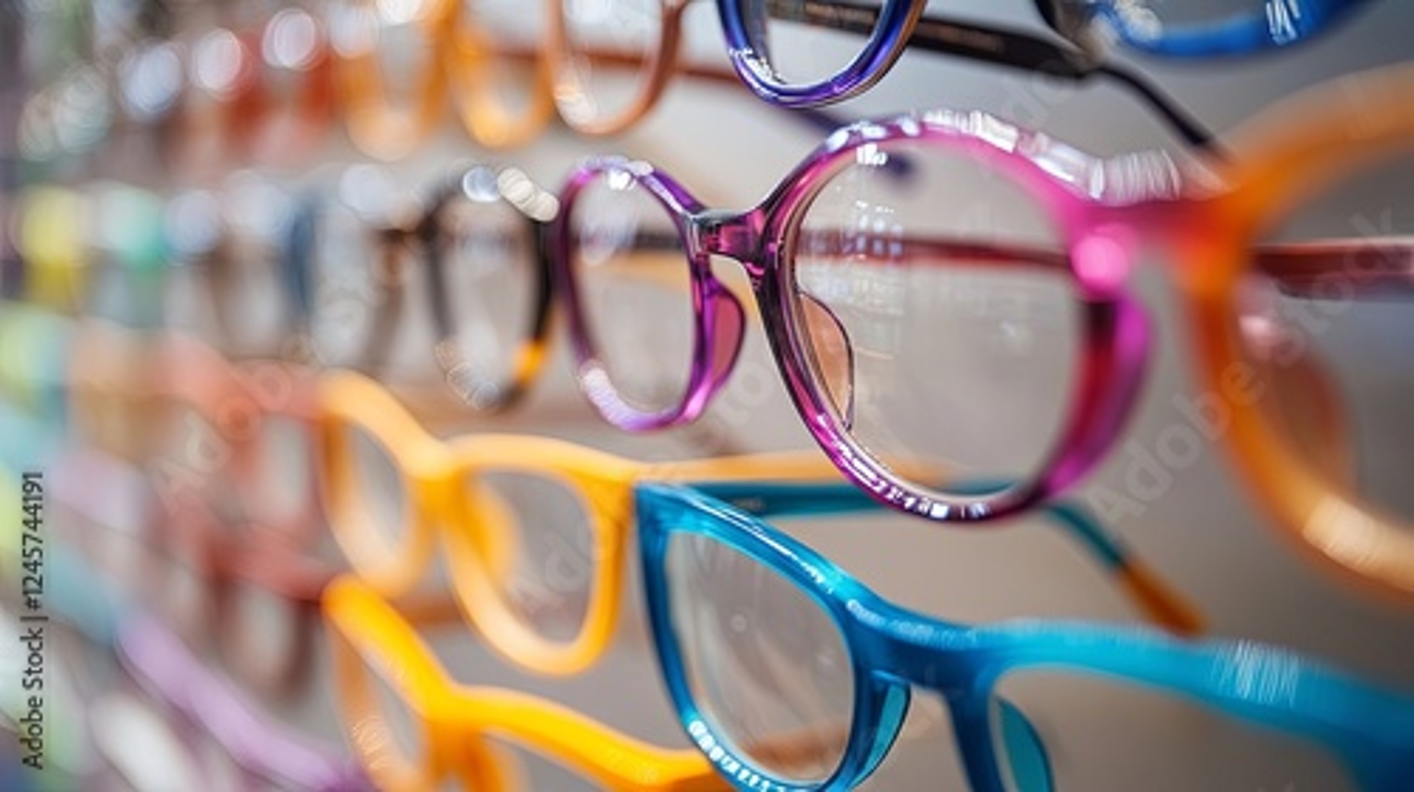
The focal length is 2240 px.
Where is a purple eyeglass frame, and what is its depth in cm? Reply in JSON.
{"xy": [784, 309], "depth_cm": 32.8}
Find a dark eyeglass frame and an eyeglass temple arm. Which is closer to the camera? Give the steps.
Dark eyeglass frame: pixel (434, 255), depth ≈ 47.1 cm
Eyeglass temple arm: pixel (1056, 510), depth ≈ 35.2 cm
Comparison: 35.2 < 47.1
Answer: eyeglass temple arm
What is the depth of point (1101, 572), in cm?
34.3
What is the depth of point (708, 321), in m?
0.354
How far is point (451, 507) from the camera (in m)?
0.465
